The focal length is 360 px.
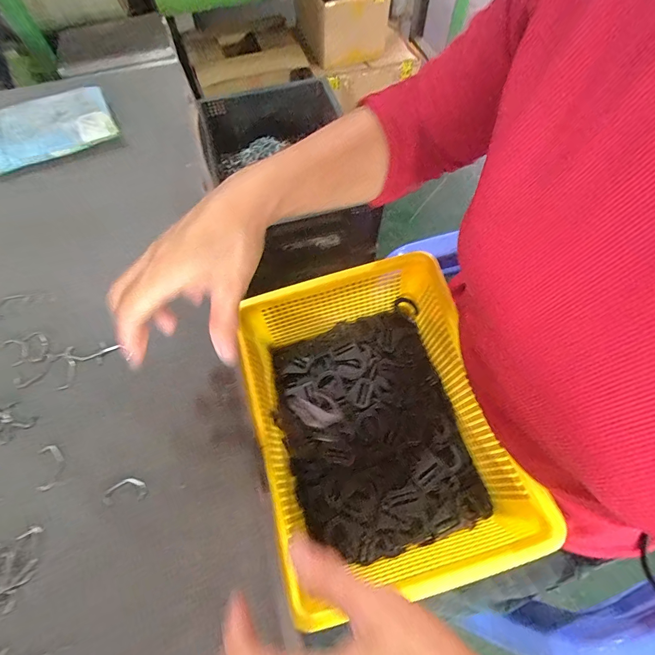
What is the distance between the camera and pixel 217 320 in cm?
25.3

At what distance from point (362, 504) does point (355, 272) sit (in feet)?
0.79

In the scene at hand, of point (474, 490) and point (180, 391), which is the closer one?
point (180, 391)

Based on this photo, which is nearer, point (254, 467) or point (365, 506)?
point (254, 467)

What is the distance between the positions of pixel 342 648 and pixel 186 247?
0.23 m

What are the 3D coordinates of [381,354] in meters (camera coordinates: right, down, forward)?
(0.065, 0.033, 0.441)

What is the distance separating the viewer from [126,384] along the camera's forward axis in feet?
1.09

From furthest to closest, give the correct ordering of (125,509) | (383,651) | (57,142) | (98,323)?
1. (57,142)
2. (98,323)
3. (125,509)
4. (383,651)

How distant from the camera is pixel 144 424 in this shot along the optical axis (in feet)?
1.04

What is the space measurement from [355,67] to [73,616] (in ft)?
5.89

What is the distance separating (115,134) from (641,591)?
32.41 inches

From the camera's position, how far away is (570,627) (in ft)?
1.13

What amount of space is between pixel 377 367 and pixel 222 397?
18.8 centimetres

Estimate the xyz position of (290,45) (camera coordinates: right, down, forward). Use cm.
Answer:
(-14.1, -108.1, 139.8)

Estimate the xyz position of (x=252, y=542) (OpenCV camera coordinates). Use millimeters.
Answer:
(-57, 163, 276)

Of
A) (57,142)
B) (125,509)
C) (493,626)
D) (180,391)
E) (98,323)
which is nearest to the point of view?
(125,509)

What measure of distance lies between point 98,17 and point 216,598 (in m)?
1.89

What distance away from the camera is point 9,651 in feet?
0.81

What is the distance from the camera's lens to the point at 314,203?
28.3 cm

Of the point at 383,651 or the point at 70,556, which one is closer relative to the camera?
the point at 383,651

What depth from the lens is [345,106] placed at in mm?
1516

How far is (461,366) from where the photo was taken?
1.219 ft

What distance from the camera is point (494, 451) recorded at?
34.8 centimetres
